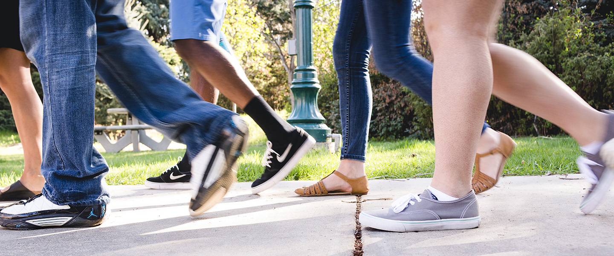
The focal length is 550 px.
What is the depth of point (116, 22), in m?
1.433
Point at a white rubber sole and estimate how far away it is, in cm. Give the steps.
Position in the image: (417, 225)
Edges: (361, 223), (479, 225)
Size in the image = sqrt((479 - 361)^2 + (225 - 223)^2) = 118 px
Actual size ≈ 26.6 cm
Distance from the camera = focal length * actual size / size in the image = 550 * 26.6 / 118 = 124.0 cm
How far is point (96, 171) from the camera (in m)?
1.380
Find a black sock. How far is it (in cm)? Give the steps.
Position in the image: (268, 120)
Edges: (249, 100), (288, 139)
Size in the image = sqrt((288 - 249)^2 + (139 - 100)^2) = 55 px
Actual size ≈ 16.4 cm
Distance from the camera = focal length * actual size / size in the image = 550 * 16.4 / 55 = 164.0 cm
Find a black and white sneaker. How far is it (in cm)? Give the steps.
Position in the image: (217, 166)
Edges: (192, 215), (240, 117)
Size in the image = sqrt((240 - 192)^2 + (215 - 117)^2) = 109 px
Actual size ≈ 25.3 cm
Distance from the camera = focal length * actual size / size in the image = 550 * 25.3 / 109 = 127.7 cm
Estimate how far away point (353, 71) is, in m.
1.832
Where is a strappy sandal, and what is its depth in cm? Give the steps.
Position in the image: (322, 191)
Edges: (294, 191), (368, 183)
Size in the image = sqrt((368 - 294)^2 + (191 - 183)^2) = 74 px
Actual size ≈ 24.6 cm
Distance from the camera = focal length * actual size / size in the image = 550 * 24.6 / 74 = 182.8 cm
